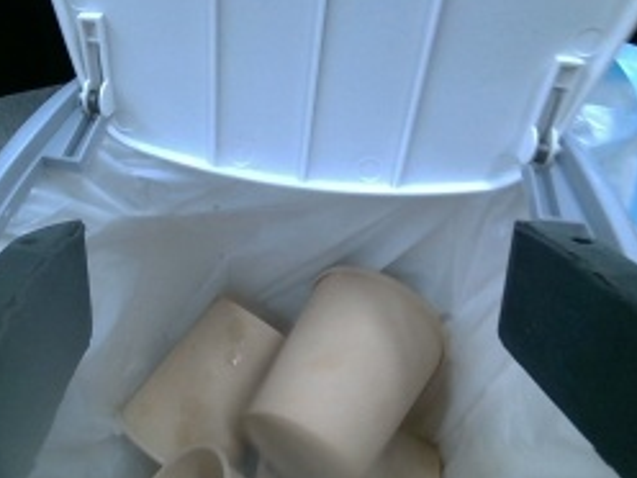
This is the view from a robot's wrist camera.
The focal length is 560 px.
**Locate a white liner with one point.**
column 193, row 258

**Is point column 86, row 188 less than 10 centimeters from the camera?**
no

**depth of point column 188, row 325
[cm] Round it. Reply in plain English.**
Maybe 30 centimeters.

